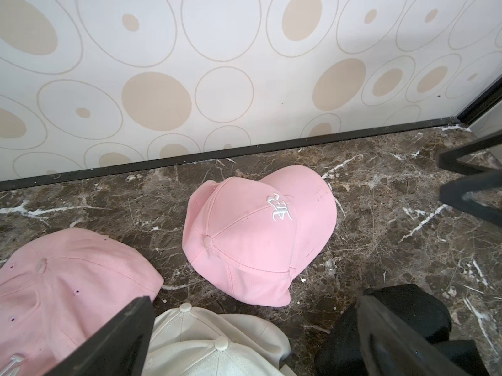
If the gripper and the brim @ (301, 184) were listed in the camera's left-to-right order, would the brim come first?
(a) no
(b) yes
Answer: (a) no
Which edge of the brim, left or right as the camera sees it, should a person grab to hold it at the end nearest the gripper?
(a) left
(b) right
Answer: (a) left
